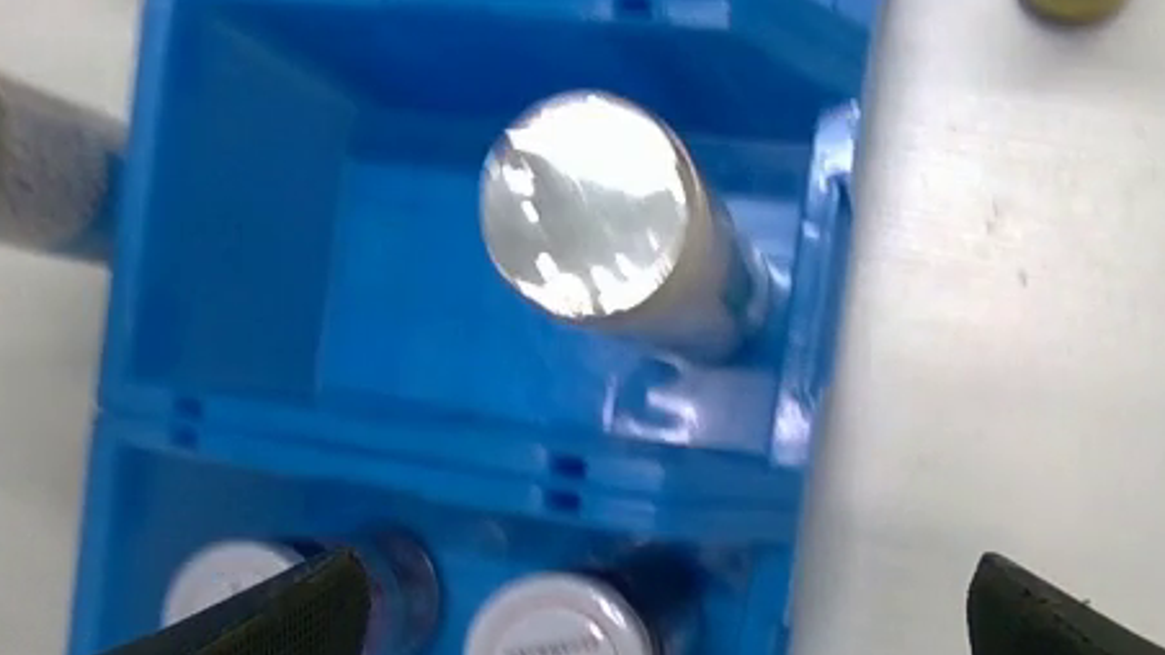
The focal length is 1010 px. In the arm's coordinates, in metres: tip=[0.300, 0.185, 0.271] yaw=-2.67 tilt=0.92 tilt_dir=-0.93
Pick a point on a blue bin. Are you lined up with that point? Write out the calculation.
Blue bin: at (326, 370)
Going straight down, the gripper lands at: (831, 514)
Error right in the image ≈ -0.220 m
Error up in the image ≈ 0.060 m
Image right, in the arm's axes = (cos(yaw), sin(yaw)) = (cos(-2.67), sin(-2.67)) = (-0.891, -0.454)
Image up, in the arm's axes = (-sin(yaw), cos(yaw)) = (0.454, -0.891)
Move = error right × image right + error up × image up = -0.220 × (-0.891, -0.454) + 0.060 × (0.454, -0.891) = (0.223, 0.046) m
Target = tip + move = (0.300, 0.185) + (0.223, 0.046) = (0.523, 0.231) m
Length of the move = √(0.223² + 0.046²) = 0.228 m
Lined up (within 0.02 m)? 0.228 ≥ 0.02, so no
